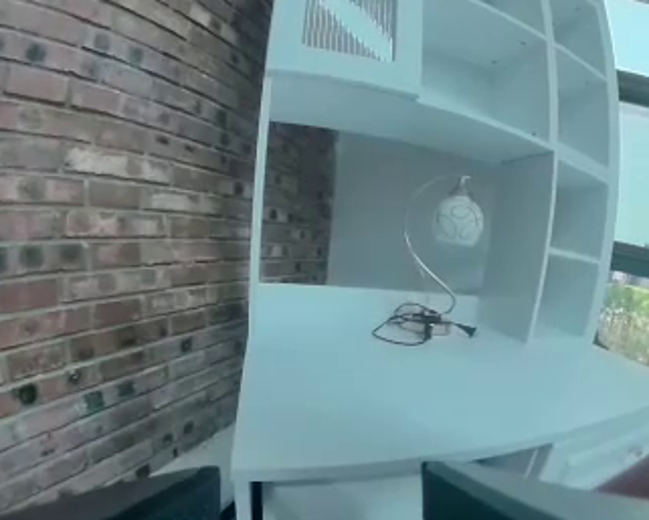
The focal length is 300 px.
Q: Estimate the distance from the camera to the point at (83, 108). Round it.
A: 44 centimetres from the camera.
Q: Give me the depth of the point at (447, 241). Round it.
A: Estimated at 72 centimetres.
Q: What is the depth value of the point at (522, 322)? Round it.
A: 71 centimetres, roughly.
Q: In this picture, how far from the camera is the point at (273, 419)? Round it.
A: Roughly 30 centimetres from the viewpoint.
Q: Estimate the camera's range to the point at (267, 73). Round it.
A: Around 52 centimetres.
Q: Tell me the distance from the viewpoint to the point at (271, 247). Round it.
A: Roughly 99 centimetres from the viewpoint.
